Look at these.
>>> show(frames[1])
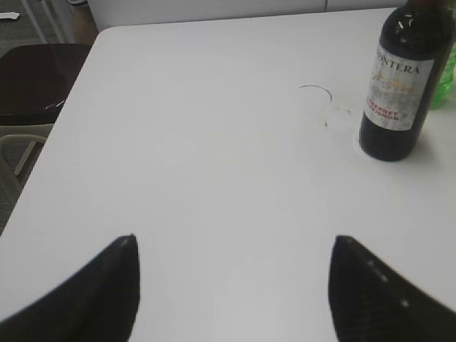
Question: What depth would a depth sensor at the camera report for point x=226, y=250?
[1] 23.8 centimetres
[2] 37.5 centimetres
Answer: [2]

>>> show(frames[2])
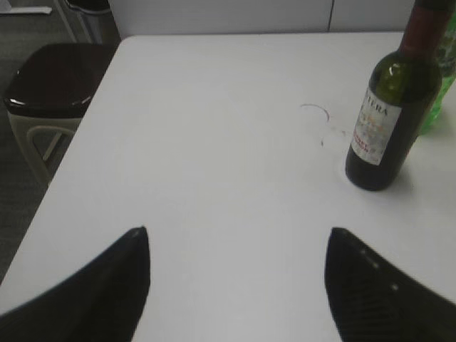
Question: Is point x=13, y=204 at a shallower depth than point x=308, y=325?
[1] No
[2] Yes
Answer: [1]

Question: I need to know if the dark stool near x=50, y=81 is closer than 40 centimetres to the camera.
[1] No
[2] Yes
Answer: [1]

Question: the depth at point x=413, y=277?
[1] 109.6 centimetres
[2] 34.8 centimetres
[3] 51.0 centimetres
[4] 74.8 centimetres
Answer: [2]

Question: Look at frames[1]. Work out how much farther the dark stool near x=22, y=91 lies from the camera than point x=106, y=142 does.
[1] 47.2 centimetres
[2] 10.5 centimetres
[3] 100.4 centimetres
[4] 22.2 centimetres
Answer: [1]

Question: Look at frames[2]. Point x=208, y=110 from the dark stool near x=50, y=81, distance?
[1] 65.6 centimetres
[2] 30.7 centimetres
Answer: [1]

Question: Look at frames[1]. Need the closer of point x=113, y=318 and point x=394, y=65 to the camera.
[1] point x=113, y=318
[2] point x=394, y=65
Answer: [1]

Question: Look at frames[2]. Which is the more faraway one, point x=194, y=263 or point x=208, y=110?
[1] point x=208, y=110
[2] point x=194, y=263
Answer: [1]

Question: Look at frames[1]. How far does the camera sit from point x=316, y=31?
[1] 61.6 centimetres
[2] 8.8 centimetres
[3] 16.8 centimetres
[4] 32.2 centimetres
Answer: [1]

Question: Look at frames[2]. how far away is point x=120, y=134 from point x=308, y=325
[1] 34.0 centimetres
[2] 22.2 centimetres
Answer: [1]

